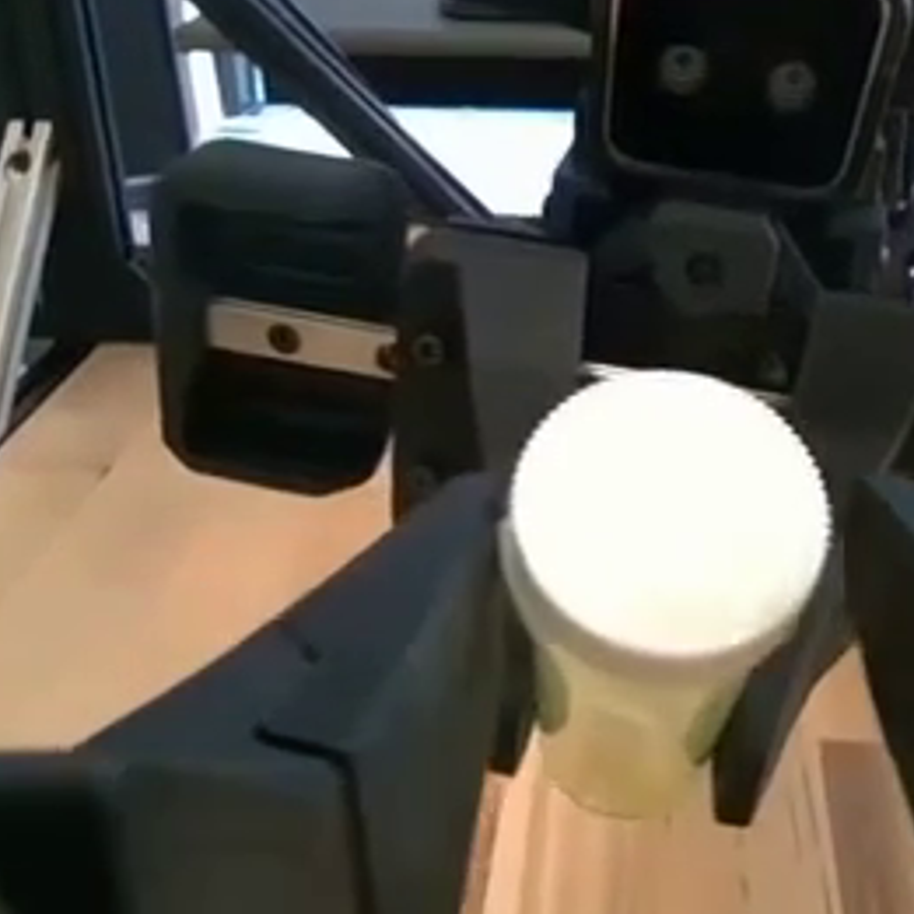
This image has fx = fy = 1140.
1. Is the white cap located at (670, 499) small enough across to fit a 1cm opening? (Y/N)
N
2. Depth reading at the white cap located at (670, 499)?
9.1cm
